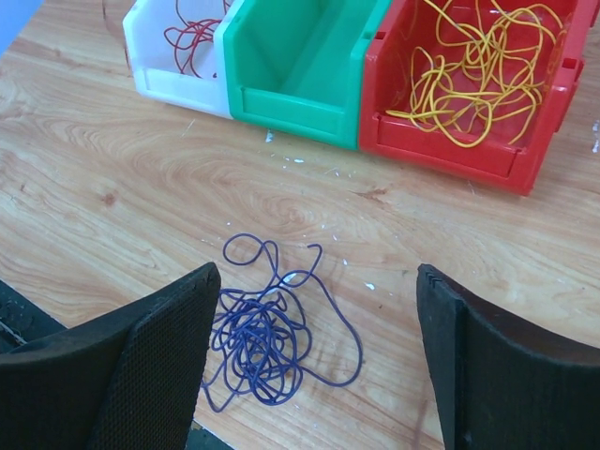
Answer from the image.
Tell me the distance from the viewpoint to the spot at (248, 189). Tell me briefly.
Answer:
From the viewpoint of this photo, the spot at (248, 189) is 350 mm away.
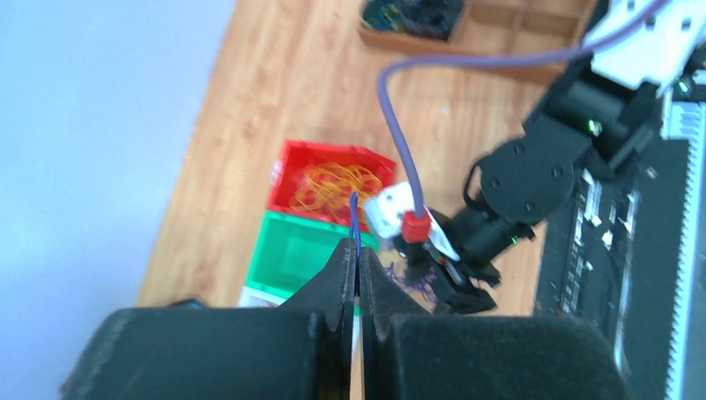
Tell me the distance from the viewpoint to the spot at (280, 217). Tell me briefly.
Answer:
From the viewpoint of this photo, the spot at (280, 217) is 560 mm away.
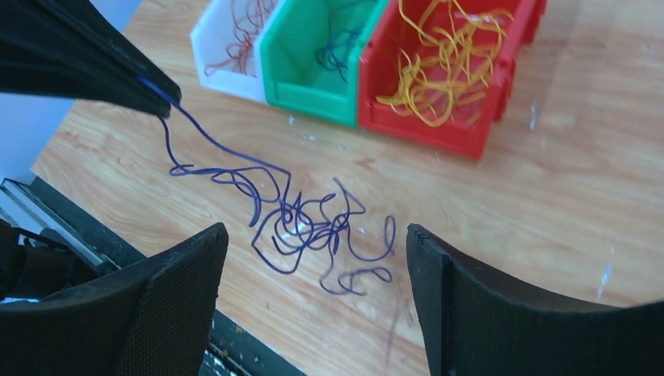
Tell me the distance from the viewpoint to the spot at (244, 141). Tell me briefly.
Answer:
From the viewpoint of this photo, the spot at (244, 141) is 435 mm away.
